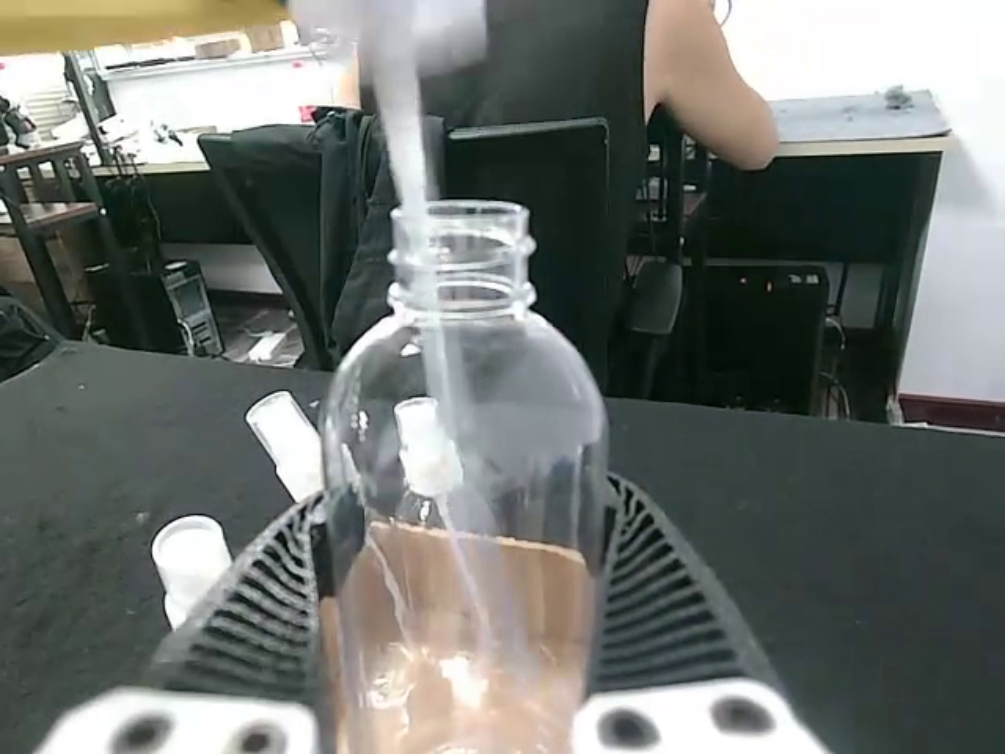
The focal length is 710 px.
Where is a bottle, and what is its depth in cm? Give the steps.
Pixel: (465, 420)
Edges: (326, 484), (605, 471)
Span in the image = √((605 - 326)² + (484 - 471)²) = 279 px
Physical span ≈ 4.5 cm
Distance from the camera = focal length × physical span / span in the image = 710 × 4.5 / 279 = 11.5 cm
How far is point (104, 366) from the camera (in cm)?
65.7
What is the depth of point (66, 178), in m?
1.611
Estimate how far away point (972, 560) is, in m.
0.339
